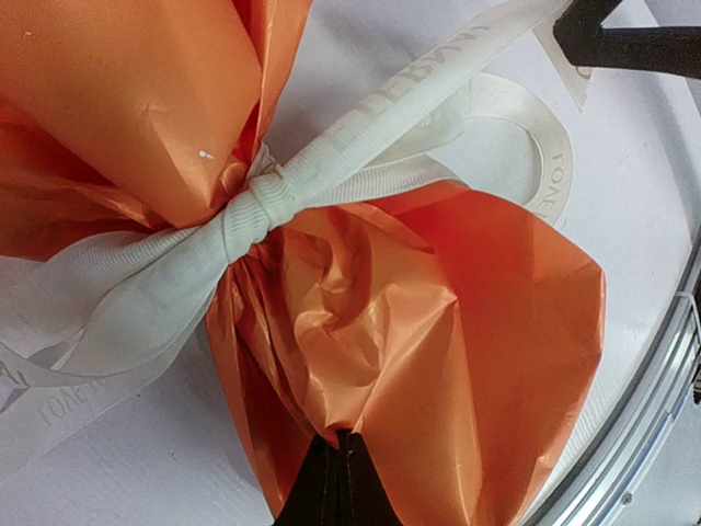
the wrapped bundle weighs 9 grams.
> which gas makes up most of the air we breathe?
nitrogen
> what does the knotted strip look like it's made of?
ribbed woven fabric
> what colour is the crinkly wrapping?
the crinkly wrapping is orange.
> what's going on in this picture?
a shiny, crinkled orange wrapper is tied in the middle with a white printed ribbon on a pale surface, with black gripper fingers at the edges.
> From the spot seen at x=471, y=318, how far is the ribbon seen at x=164, y=274?
8.5 cm
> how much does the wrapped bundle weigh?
9 grams
